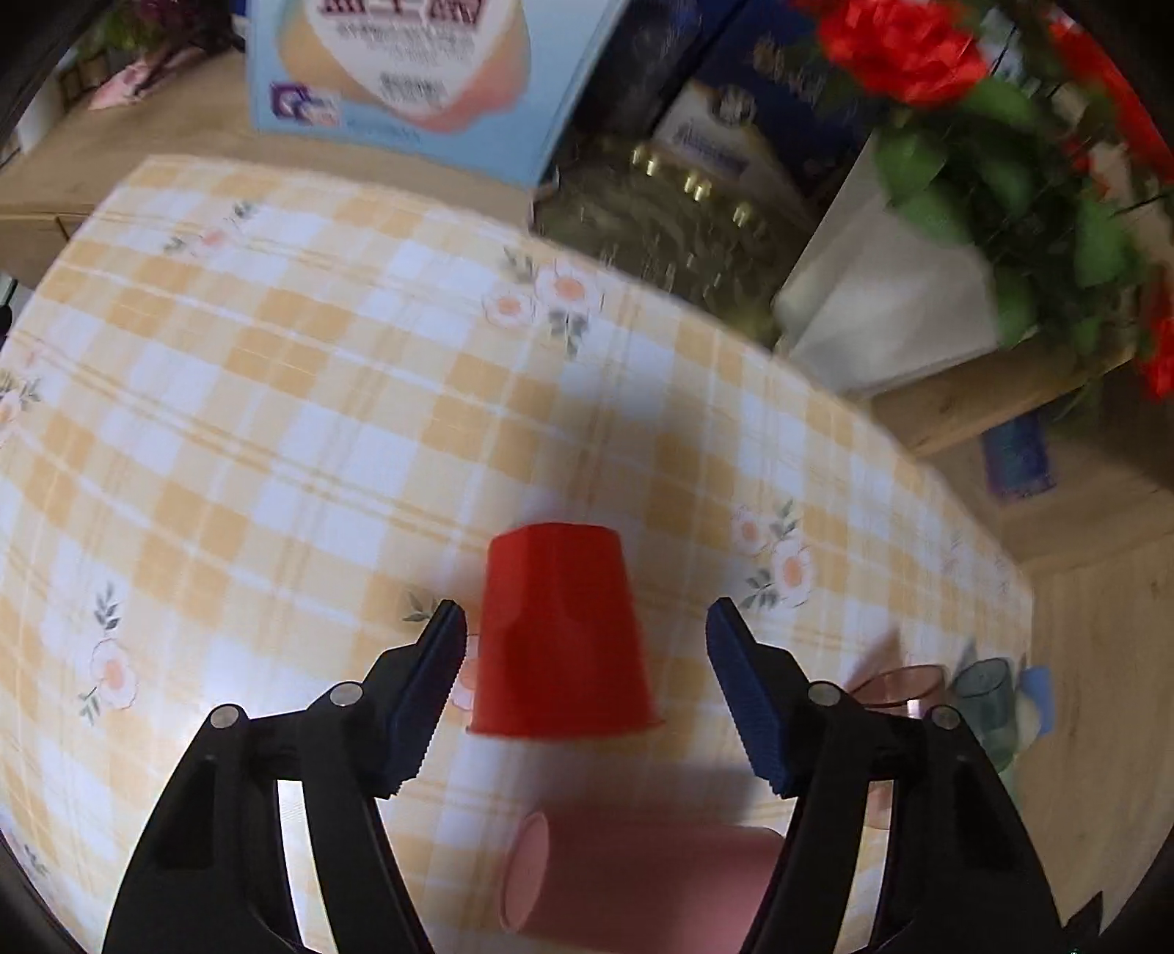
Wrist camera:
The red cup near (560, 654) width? 4.9 cm.
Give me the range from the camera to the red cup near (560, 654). 12.0 cm.
